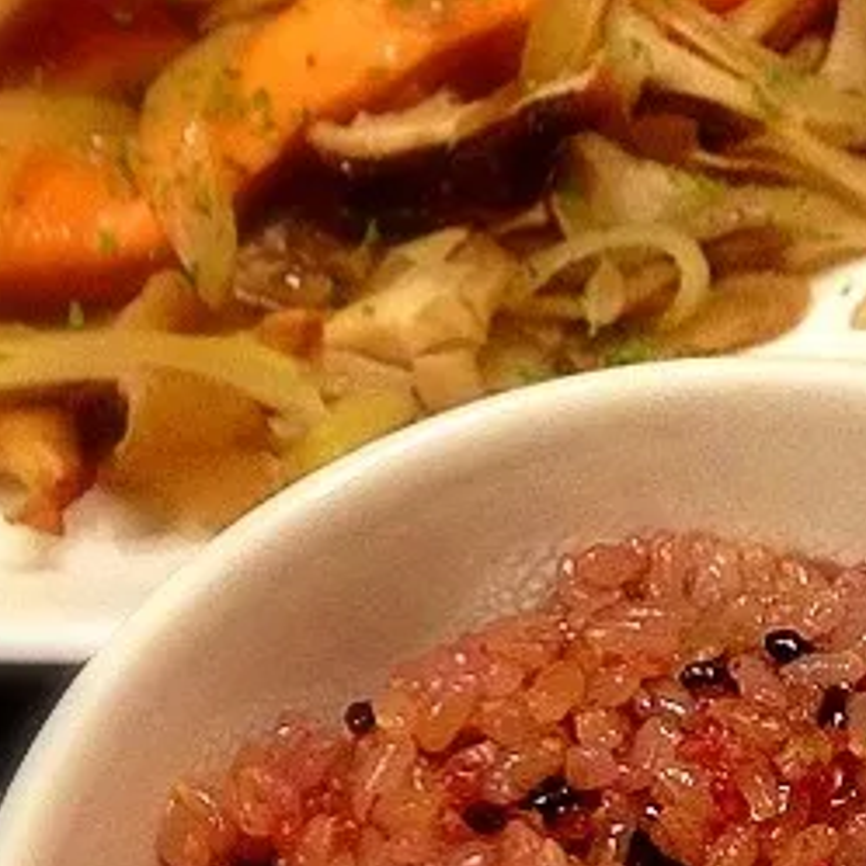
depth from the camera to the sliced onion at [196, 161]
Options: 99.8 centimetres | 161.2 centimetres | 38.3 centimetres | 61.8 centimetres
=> 38.3 centimetres
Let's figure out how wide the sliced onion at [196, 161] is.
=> 0.9 centimetres
